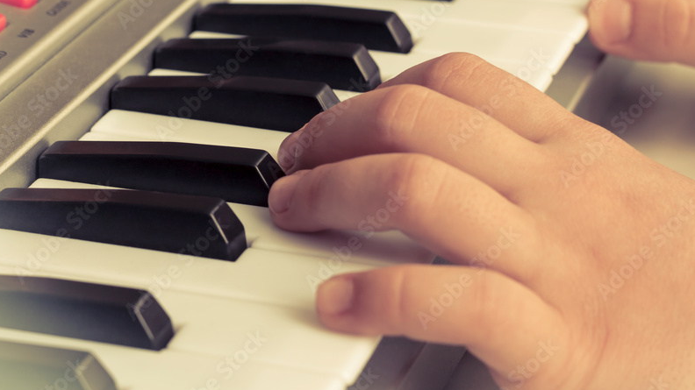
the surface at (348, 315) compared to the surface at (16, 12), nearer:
the surface at (348, 315)
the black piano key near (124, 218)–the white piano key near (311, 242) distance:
0.05 metres
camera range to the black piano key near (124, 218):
0.36 metres
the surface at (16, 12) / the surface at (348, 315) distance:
0.16 metres
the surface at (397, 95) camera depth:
0.36 metres
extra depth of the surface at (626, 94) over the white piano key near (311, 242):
0.14 metres
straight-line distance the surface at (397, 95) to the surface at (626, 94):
0.16 metres
